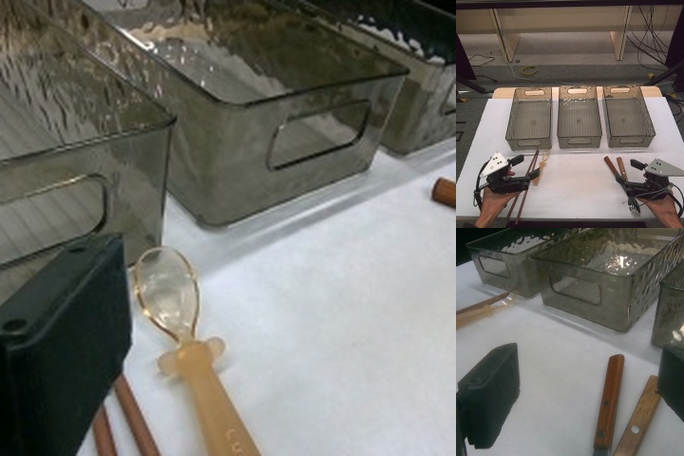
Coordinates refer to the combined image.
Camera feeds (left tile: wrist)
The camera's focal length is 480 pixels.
Prompt: What distance separates point (273, 386) from the camera?
A: 291 millimeters B: 622 millimeters C: 425 millimeters D: 199 millimeters
Response: D

Prompt: Is the separation between the translucent amber plastic spoon at (193, 373) and the camera under 300 millimeters?
A: No B: Yes
Response: B

Prompt: Given point (164, 78) and point (437, 98), return the one farther from the camera.
A: point (164, 78) B: point (437, 98)
Response: B

